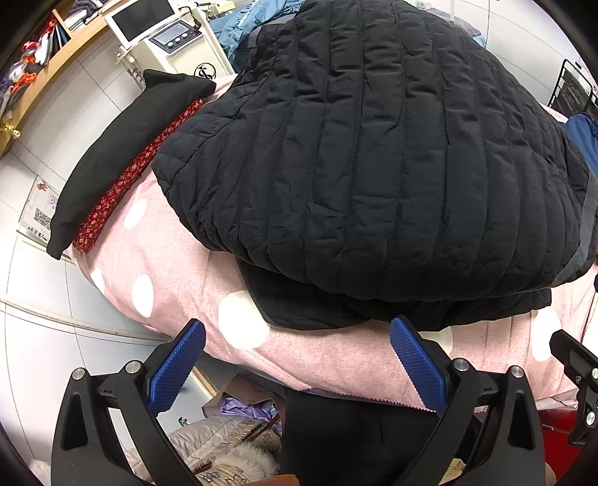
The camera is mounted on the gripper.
| the spot at 266,90 camera range (cm) | 14.6 |
| Distance (the black jacket at 374,168, the pink dotted cover at 179,269) (cm) | 29.4 |
| distance from camera to the black jacket at 374,168 (cm) | 11.5 |
| the spot at 229,131 distance from lens (cm) | 15.6 |
